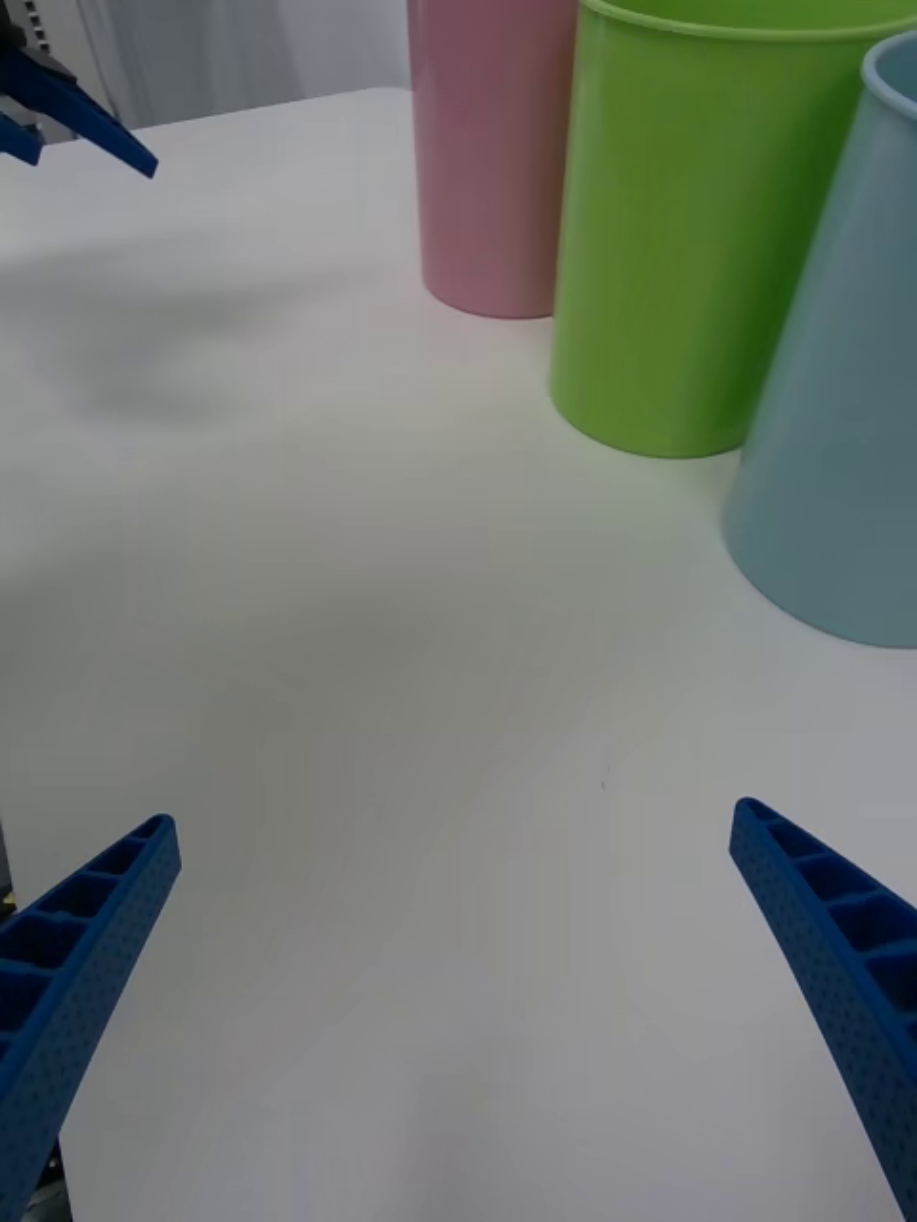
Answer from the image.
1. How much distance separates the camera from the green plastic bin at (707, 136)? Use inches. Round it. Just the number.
13
